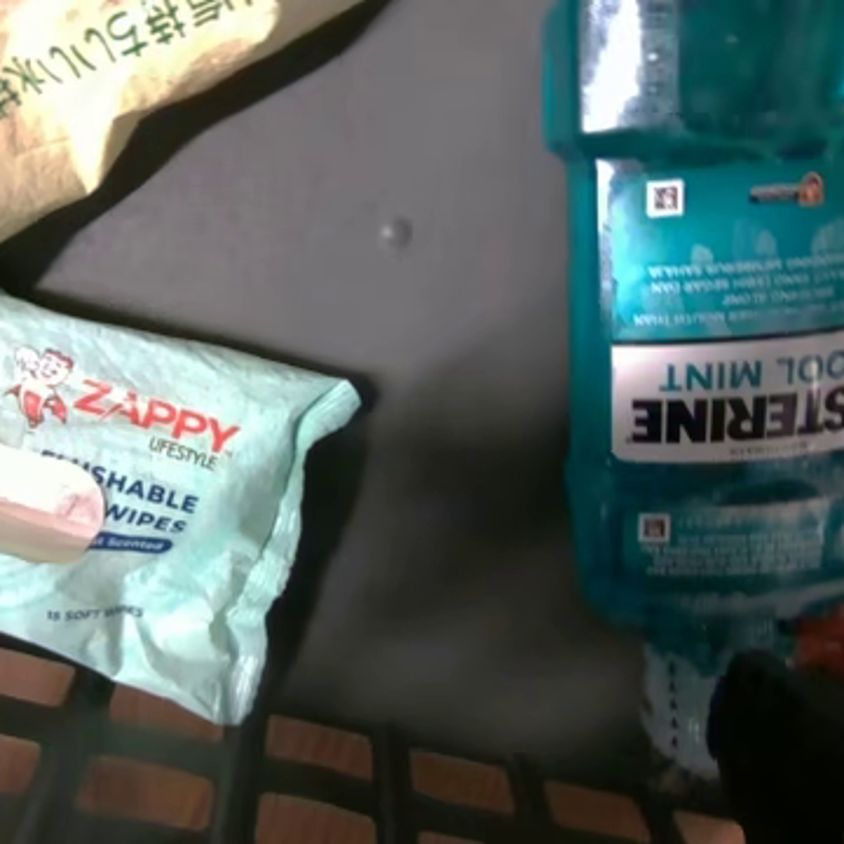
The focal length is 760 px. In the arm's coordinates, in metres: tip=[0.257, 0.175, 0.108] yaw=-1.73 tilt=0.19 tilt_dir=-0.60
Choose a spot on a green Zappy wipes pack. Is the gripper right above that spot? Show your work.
Green Zappy wipes pack: at (186, 420)
Spot straight below the gripper: (310, 492)
Gap right in the image ~ -0.024 m
Gap up in the image ~ 0.017 m
Image right, in the arm's axes = (cos(yaw), sin(yaw)) = (cos(-1.73), sin(-1.73)) = (-0.159, -0.987)
Image up, in the arm's axes = (-sin(yaw), cos(yaw)) = (0.987, -0.159)
Move = gap right * image right + gap up * image up = -0.024 * (-0.159, -0.987) + 0.017 * (0.987, -0.159) = (0.021, 0.021) m
Target = tip + move = (0.257, 0.175) + (0.021, 0.021) = (0.278, 0.196) m
Distance to move = sqrt(0.021**2 + 0.021**2) = 0.030 m
Lined up (within 0.02 m)? 0.030 >= 0.02, so no
